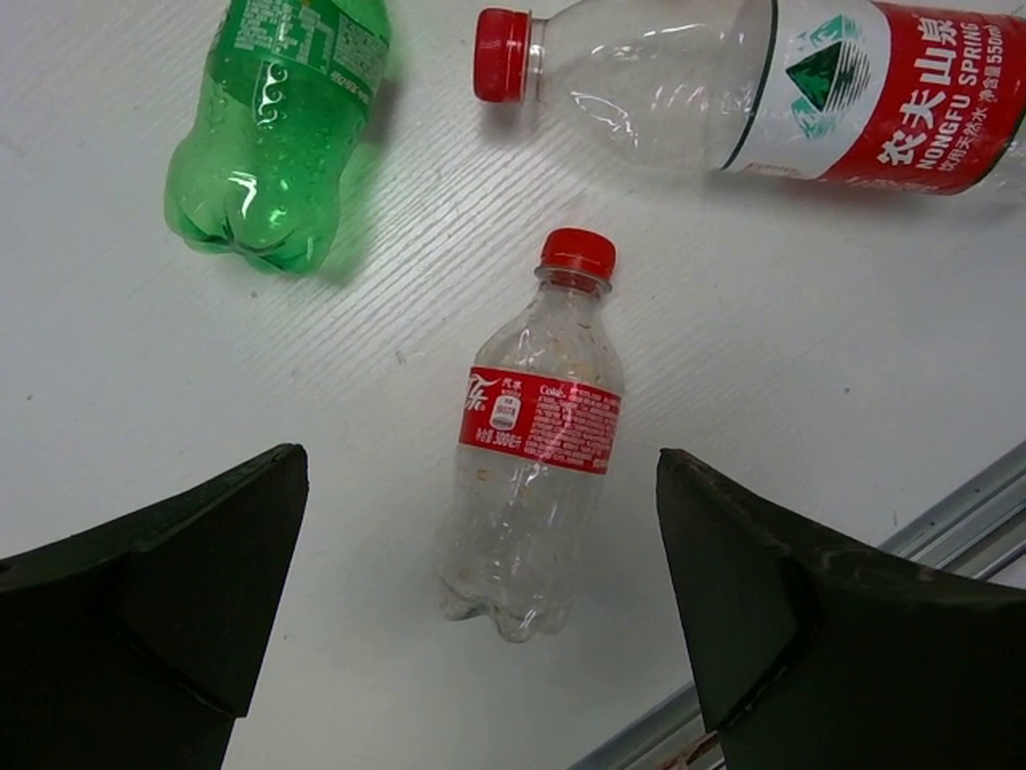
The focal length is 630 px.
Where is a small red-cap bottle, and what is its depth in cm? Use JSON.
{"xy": [504, 31], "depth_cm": 22.6}
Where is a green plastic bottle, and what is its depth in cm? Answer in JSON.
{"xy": [294, 71], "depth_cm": 21.8}
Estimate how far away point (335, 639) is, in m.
0.295
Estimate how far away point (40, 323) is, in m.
0.283
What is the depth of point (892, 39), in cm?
20.7
